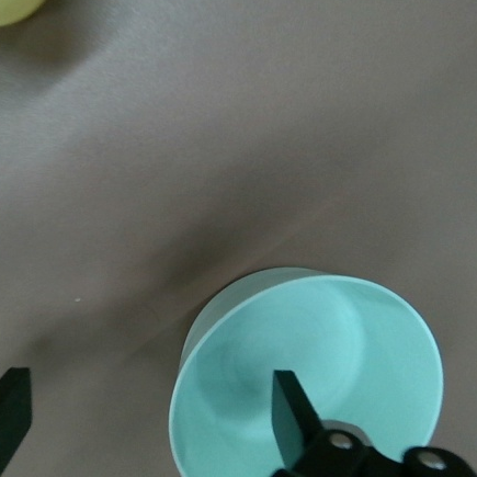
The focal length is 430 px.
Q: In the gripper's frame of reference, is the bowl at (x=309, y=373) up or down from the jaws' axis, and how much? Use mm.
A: Shift 21 mm down.
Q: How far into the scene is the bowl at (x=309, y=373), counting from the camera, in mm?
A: Estimated at 215 mm.
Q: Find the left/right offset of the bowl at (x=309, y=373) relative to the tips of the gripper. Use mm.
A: Just about 76 mm to the right.
